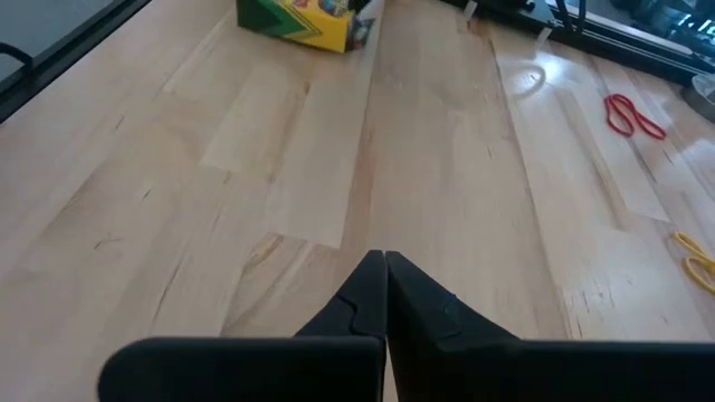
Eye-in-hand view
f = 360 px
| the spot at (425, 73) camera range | 0.347m |
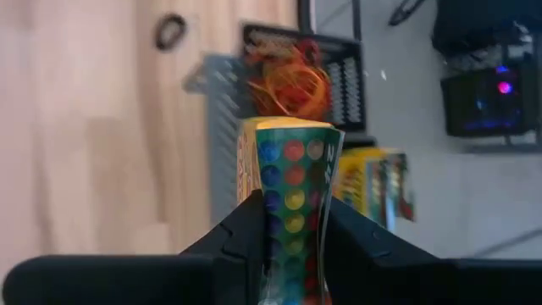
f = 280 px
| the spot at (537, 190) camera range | 2.841m |
